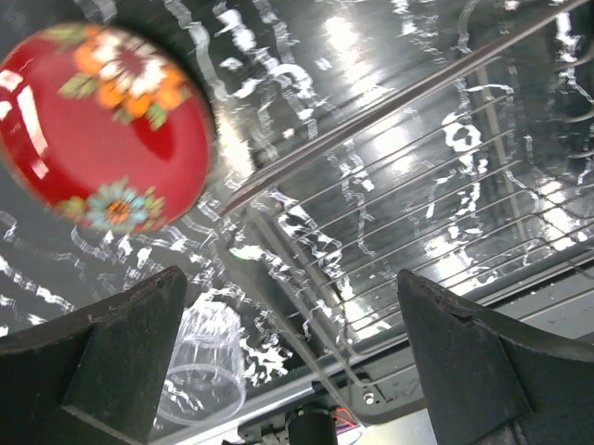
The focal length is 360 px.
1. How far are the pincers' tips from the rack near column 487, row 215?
Roughly 28.0 cm
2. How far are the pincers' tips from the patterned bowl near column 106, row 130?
Roughly 21.8 cm
